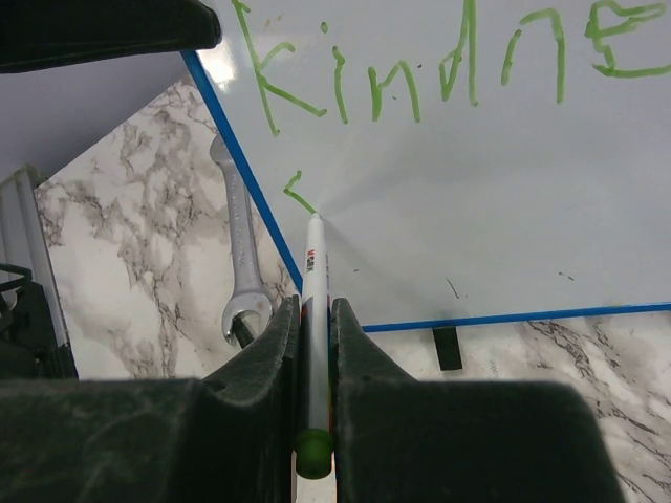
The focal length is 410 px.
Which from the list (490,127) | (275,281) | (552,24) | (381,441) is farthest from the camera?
(275,281)

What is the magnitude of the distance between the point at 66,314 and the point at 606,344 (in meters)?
0.428

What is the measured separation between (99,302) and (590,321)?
38.7 cm

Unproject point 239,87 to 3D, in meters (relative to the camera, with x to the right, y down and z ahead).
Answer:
(-0.040, -0.067, 0.164)

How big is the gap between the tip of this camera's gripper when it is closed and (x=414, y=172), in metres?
0.075

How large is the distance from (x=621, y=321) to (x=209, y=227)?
0.313 m

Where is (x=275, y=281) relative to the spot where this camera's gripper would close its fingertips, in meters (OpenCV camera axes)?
(-0.043, 0.001, 0.170)

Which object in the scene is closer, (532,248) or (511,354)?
(532,248)

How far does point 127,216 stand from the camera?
1.336 ft

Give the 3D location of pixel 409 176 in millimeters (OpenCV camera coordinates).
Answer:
(31, -35, 183)

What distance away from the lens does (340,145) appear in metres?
0.176

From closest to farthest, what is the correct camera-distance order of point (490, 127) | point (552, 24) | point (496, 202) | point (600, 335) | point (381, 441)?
point (381, 441) < point (552, 24) < point (490, 127) < point (496, 202) < point (600, 335)

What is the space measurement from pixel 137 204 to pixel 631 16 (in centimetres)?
40.6

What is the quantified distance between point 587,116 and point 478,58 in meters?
0.050

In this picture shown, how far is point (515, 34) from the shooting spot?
0.142m

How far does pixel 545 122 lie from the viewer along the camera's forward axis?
16.1 cm

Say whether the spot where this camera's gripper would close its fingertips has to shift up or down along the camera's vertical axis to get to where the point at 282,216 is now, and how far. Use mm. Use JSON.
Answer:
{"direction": "up", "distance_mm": 38}

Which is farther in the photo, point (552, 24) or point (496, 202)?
point (496, 202)

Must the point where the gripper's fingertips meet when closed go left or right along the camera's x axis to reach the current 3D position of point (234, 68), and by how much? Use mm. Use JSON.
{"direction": "left", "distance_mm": 35}

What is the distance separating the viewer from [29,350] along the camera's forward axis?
1.124 ft

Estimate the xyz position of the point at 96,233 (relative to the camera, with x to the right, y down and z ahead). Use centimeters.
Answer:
(-24.4, -2.2, 41.1)

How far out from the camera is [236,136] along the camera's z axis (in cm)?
17.8

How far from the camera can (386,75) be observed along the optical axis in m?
0.155

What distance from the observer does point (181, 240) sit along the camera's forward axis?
0.370 metres

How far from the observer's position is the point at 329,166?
0.183m

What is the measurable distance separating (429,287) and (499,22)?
0.432 feet
